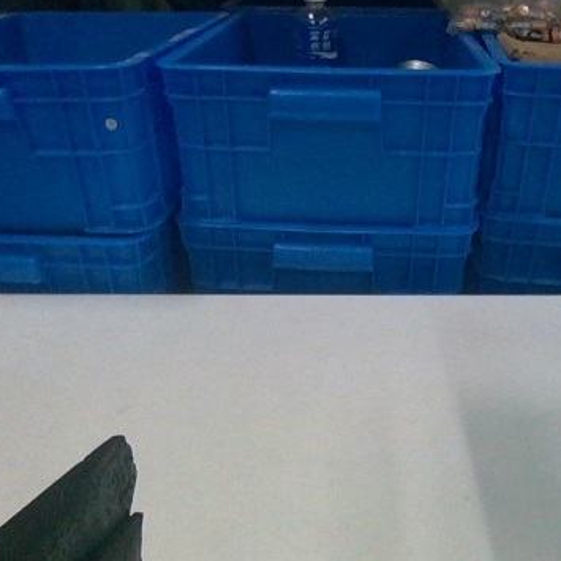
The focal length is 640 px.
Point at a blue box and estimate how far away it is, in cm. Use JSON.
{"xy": [364, 143], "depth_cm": 61.1}
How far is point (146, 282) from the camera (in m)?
0.649
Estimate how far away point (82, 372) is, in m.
0.527
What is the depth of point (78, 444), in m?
0.456
